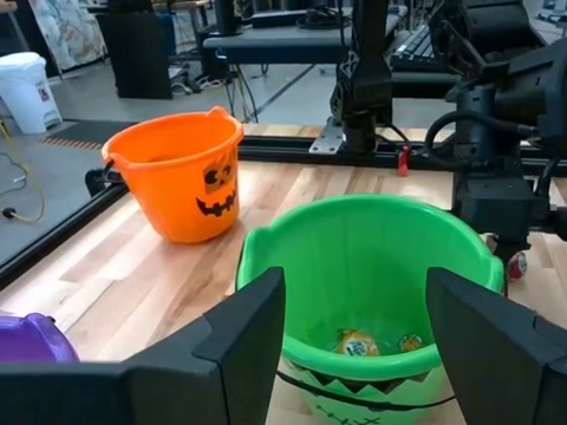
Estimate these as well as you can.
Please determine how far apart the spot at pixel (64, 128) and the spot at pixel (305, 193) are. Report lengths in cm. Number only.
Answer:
380.8
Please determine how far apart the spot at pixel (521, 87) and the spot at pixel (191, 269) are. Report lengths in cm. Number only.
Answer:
38.7
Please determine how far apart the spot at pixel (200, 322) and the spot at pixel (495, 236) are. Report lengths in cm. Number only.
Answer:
31.8
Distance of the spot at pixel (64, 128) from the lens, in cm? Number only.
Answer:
372.3
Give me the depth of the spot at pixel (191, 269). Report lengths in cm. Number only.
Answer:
47.3
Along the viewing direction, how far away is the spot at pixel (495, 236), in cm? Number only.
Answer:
31.9
